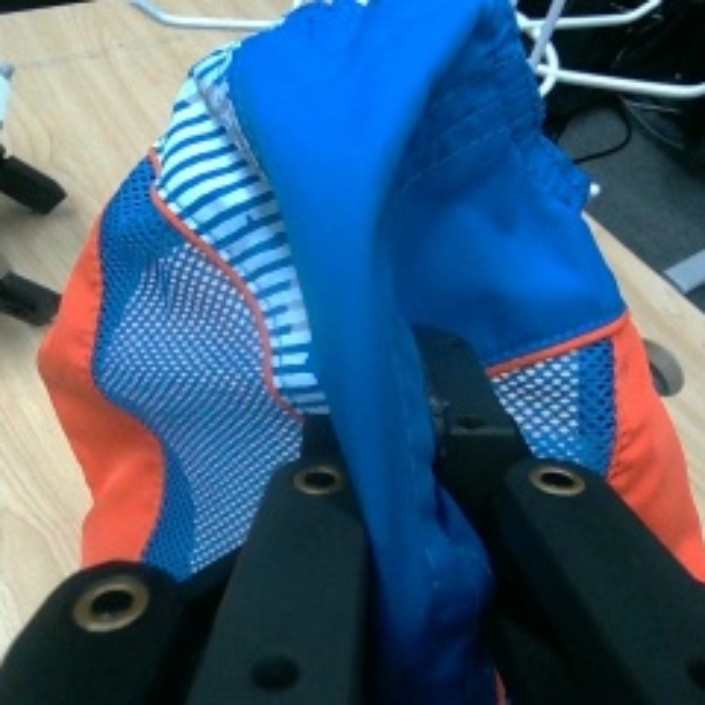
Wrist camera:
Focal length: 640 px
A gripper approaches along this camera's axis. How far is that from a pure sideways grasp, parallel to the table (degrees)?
52°
